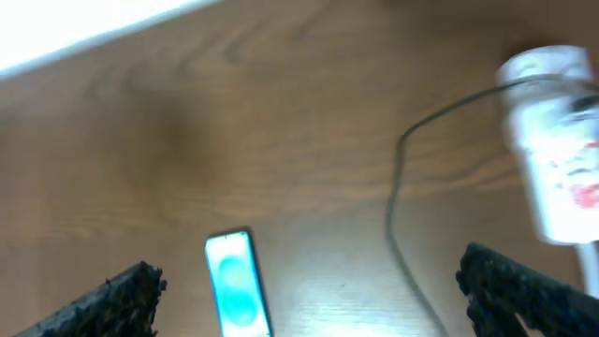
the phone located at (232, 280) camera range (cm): 44
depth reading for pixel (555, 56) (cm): 32
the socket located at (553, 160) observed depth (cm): 32
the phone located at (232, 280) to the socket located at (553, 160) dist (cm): 42
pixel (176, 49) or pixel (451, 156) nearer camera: pixel (451, 156)
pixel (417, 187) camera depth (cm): 38
